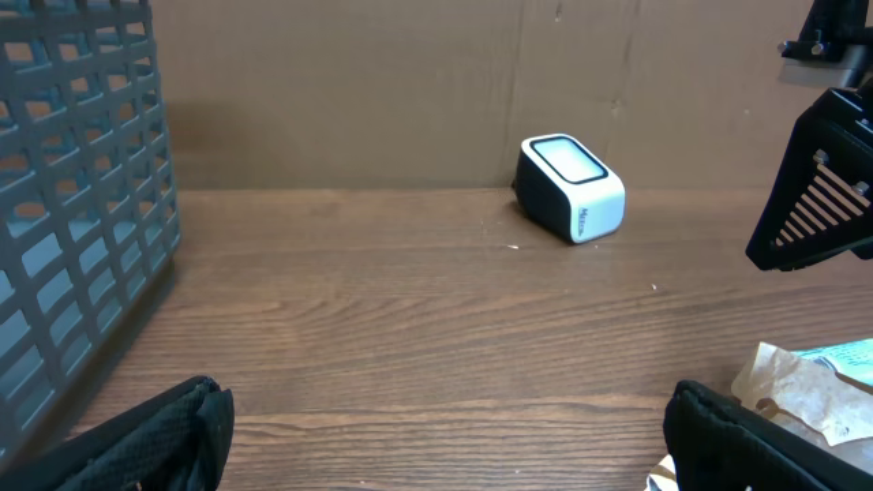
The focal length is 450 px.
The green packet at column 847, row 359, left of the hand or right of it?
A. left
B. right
B.
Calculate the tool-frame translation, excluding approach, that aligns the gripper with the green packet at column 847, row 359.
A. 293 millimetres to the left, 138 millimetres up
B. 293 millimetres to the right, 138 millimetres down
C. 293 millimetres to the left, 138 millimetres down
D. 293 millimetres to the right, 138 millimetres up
B.
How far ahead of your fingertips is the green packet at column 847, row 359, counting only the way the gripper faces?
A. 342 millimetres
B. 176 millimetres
B.
